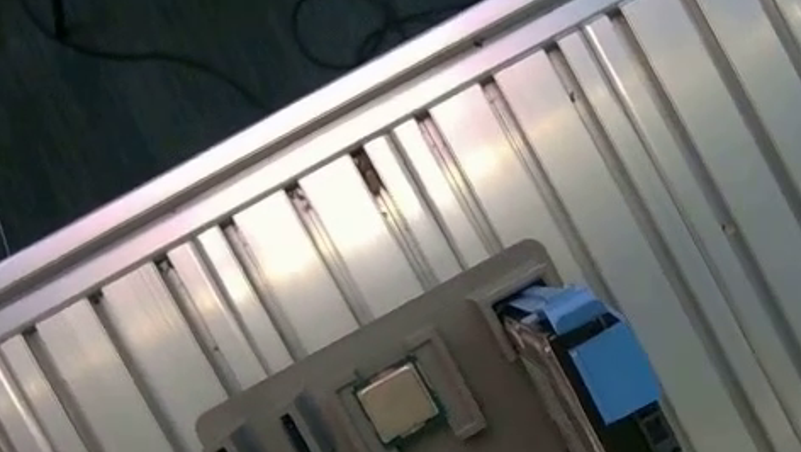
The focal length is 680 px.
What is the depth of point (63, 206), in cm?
117.4
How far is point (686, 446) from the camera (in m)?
0.369
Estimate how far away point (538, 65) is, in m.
0.365
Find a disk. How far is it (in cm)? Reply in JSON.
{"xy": [552, 374], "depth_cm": 23.1}
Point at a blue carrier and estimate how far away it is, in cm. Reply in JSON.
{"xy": [611, 364], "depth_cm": 20.6}
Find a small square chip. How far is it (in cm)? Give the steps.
Location: (397, 401)
Edge pixels: (368, 420), (427, 386)
Apparent size = sqrt((427 - 368)^2 + (420 - 386)^2) = 68 px
Real size ≈ 3.4 cm
Distance = focal length * real size / apparent size = 680 * 3.4 / 68 = 34.0 cm
